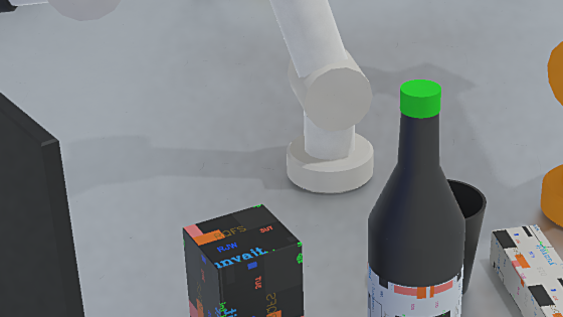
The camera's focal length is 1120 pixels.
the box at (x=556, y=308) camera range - 1.01 metres.
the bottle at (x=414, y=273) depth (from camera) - 0.85 metres.
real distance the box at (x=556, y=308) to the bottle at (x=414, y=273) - 0.22 metres.
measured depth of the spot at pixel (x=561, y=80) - 1.14 metres.
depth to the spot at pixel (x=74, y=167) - 1.35 metres.
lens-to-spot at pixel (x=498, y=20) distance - 1.72 metres.
